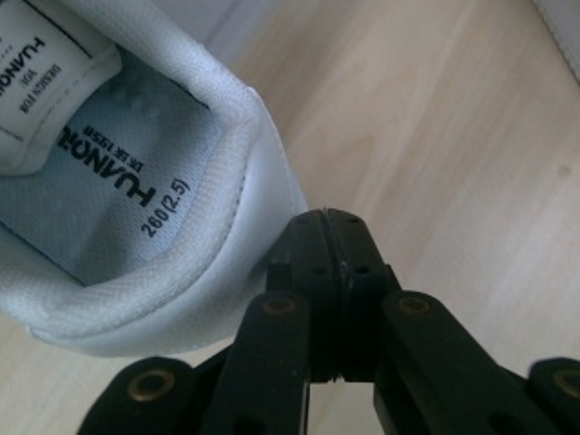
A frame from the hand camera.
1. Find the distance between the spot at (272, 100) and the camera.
7.2in
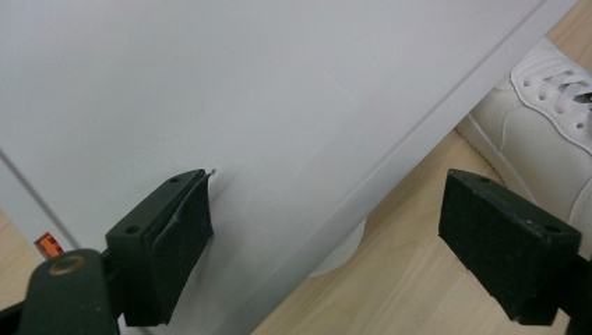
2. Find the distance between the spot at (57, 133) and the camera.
3.6in
